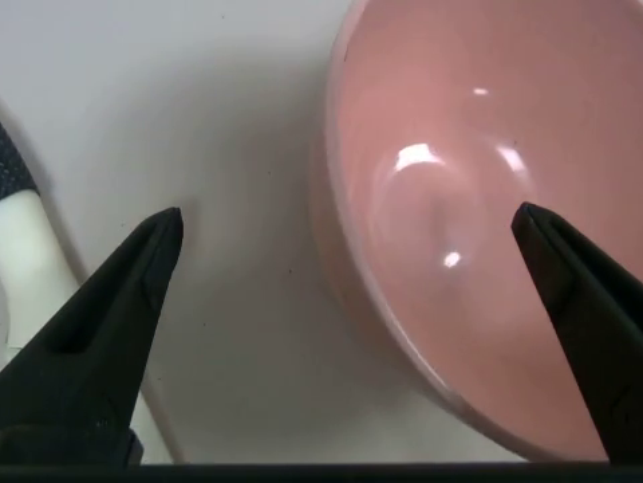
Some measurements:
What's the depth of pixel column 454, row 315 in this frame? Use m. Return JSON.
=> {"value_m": 0.170}
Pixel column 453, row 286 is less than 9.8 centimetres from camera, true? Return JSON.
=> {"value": false}
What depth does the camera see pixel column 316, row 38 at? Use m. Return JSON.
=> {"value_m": 0.207}
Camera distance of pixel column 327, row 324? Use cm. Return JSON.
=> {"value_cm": 17.4}
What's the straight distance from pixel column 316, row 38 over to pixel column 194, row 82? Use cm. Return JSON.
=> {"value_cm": 6.3}
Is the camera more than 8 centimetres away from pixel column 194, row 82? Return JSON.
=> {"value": true}
